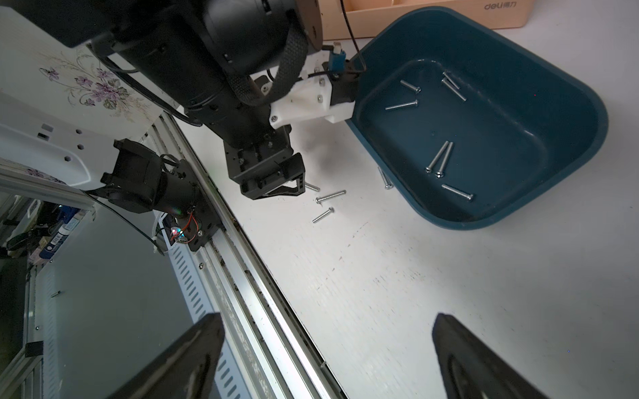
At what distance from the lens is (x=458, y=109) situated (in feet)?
0.93

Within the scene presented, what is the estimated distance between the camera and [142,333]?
397 millimetres

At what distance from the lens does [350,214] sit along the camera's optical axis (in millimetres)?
305

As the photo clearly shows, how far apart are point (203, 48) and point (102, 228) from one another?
62.8 centimetres

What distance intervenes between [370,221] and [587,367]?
21.2 cm

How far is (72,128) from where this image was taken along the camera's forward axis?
26.9 cm

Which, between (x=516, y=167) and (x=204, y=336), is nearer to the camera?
(x=204, y=336)

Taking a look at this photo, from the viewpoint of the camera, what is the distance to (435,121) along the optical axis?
0.957 ft

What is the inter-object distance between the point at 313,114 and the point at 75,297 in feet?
2.22

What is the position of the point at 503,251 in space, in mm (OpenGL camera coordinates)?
(184, -49, -226)

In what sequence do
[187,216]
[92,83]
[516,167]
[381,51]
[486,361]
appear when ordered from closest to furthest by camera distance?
[486,361] < [516,167] < [381,51] < [187,216] < [92,83]

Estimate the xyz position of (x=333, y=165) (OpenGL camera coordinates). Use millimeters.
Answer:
(21, 47, -338)

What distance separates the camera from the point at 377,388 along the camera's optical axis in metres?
0.24

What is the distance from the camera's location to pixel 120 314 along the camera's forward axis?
1.431 feet

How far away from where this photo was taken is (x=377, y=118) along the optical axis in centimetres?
32.8

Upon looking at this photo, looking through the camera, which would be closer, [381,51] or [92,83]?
[381,51]

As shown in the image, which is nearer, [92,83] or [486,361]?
[486,361]

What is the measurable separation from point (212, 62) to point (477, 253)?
0.29 m

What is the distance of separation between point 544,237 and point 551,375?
10.9 centimetres

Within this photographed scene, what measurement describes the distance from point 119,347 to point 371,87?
597 millimetres

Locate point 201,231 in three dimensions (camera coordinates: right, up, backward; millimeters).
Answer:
(-200, -50, -391)

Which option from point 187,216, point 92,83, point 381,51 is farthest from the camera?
point 92,83

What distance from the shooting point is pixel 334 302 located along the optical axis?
28.1 cm
